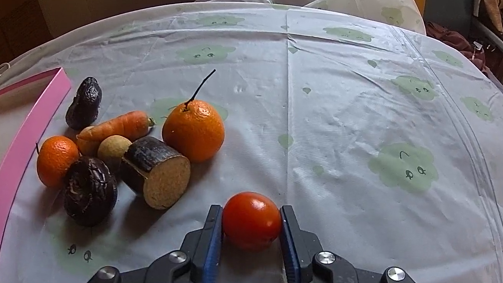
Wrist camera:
Suppose each object is pasted where the other one was. Is the red tomato at pixel 251,221 now to the right or left of the carrot at pixel 117,128?
(A) right
(B) left
(B) left
To tow the carrot at pixel 117,128 closer to the centre of the photo, which side of it should the rope be tied to, right or left?
(A) right
(B) left
(A) right
Is the small tan fruit at pixel 113,148 less or more of a hazard to an arm working on the left side of the view than to one on the right?
(A) more
(B) less
(A) more
If you number the objects in this photo along a horizontal line so that the red tomato at pixel 251,221 gets a smaller number than the small tan fruit at pixel 113,148, do you start counting from the right or left?
(A) right
(B) left
(A) right
